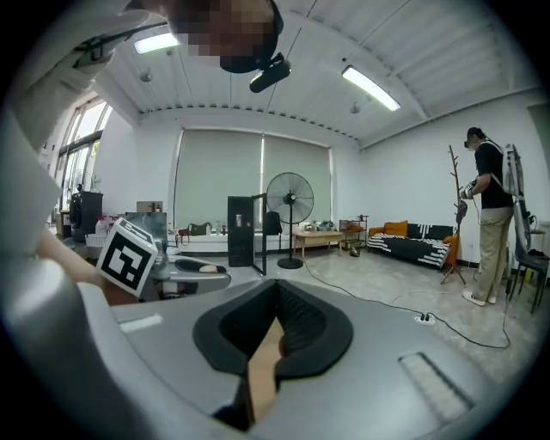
How far into the scene is the spot at x=224, y=179, counting from the camera? I need it in cm. approx. 237 centimeters
Let me know whether the spot at x=375, y=273 is farther from the camera than 60 centimeters. yes
Looking at this photo, what's the depth of the spot at x=181, y=192? I need it in cm. approx. 215 centimeters
Let me check the distance from the spot at x=322, y=221 to the spot at x=302, y=256. I need it in cm. approx. 110 centimeters
Say the depth of the spot at x=305, y=278. I need it in cm. approx. 152 centimeters
What distance separates the spot at x=181, y=192 from the spot at x=375, y=273? I need it in cm. approx. 352 centimeters
